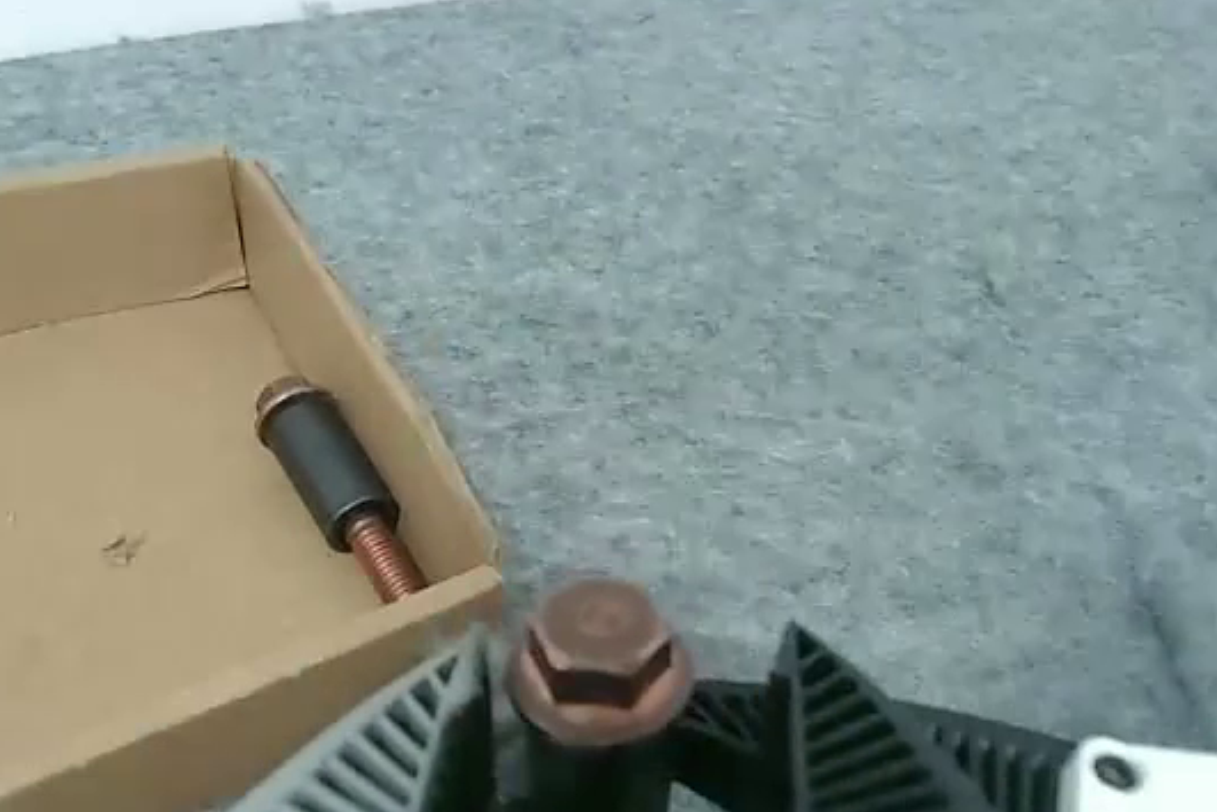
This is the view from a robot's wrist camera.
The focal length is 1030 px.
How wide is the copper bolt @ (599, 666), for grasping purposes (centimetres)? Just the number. 1.8
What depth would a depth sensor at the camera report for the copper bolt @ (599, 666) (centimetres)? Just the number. 10.6
